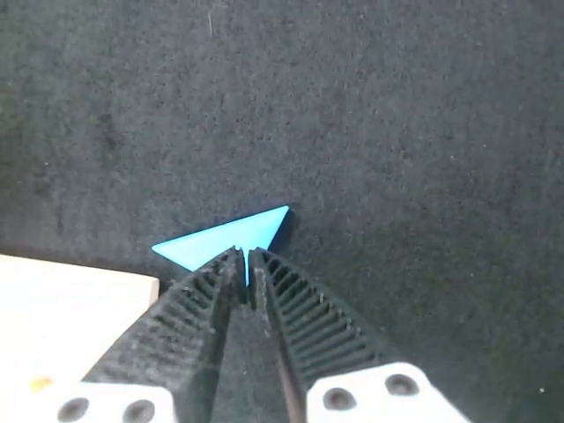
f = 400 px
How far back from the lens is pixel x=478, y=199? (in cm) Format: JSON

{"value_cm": 13.8}

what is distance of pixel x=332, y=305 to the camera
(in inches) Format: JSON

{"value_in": 3.9}

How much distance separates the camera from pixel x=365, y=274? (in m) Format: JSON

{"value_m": 0.139}

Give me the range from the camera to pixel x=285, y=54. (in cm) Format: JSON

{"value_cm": 14.0}

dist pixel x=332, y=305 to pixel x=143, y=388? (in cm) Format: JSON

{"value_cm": 4.7}

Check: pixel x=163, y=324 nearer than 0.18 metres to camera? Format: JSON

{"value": true}

